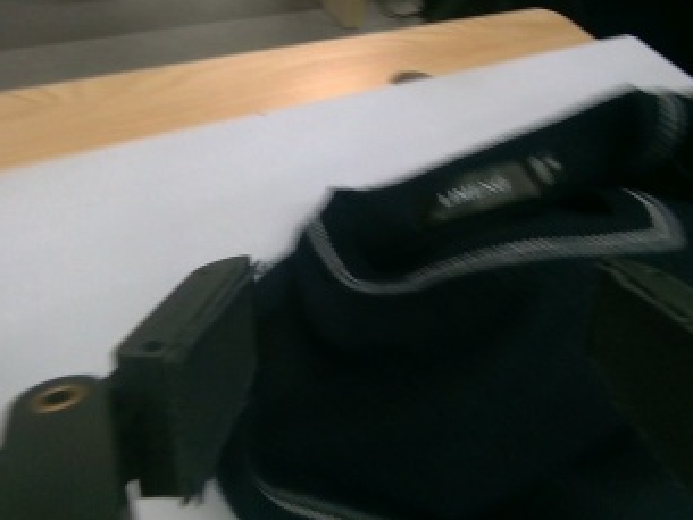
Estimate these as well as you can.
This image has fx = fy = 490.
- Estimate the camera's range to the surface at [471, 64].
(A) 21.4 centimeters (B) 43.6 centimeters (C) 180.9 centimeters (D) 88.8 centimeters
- (B) 43.6 centimeters
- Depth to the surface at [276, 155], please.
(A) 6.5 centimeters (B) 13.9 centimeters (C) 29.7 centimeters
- (C) 29.7 centimeters
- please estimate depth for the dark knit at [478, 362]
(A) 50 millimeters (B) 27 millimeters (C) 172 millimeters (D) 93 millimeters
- (C) 172 millimeters
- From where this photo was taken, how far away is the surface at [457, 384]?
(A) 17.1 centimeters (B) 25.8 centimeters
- (A) 17.1 centimeters
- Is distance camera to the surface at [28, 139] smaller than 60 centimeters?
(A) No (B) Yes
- (B) Yes
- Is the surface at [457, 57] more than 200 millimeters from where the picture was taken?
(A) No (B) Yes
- (B) Yes
